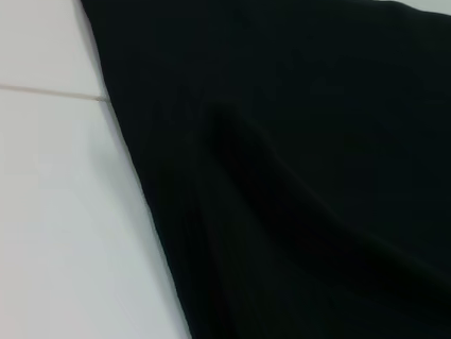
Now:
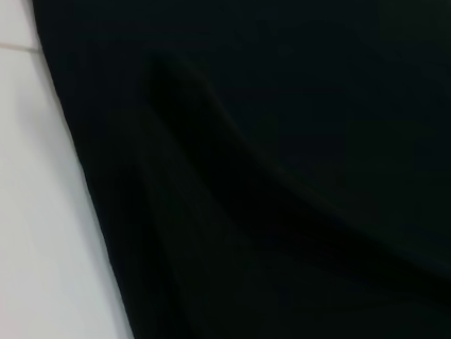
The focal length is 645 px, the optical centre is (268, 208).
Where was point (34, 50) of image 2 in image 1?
[101, 98]
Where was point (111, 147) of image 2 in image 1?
[174, 187]
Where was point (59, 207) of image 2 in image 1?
[130, 245]
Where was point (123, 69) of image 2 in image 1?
[181, 113]
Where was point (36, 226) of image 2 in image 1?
[111, 263]
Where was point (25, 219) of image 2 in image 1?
[102, 256]
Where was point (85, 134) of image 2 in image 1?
[150, 176]
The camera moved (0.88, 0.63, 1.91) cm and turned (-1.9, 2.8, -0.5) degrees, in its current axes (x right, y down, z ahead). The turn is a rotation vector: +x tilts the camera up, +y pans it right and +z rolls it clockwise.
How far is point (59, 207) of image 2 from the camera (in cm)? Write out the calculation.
Match in image 1: (130, 245)
Lens distortion: small
Corrected for the turn = (130, 245) rotated by (1.9, -2.8, 0.5) degrees = (97, 223)
Parallax in x = 97 - 59 = 38 px
Pixels from centre = 97 - 268 = -171 px
Depth = (focal length · move right - pixels from centre · move ahead) / parallax = (645 · 0.88 - (-171) · 1.91) / 38 = (567.6 - (-326.61)) / 38 = 894.21 / 38 = 23.5 cm
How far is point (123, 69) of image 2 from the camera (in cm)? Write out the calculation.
Match in image 1: (181, 113)
Lens distortion: small
Corrected for the turn = (181, 113) rotated by (1.9, -2.8, 0.5) degrees = (149, 89)
Parallax in x = 149 - 123 = 26 px
Pixels from centre = 149 - 268 = -119 px
Depth = (focal length · move right - pixels from centre · move ahead) / parallax = (645 · 0.88 - (-119) · 1.91) / 26 = (567.6 - (-227.29)) / 26 = 794.89 / 26 = 30.6 cm
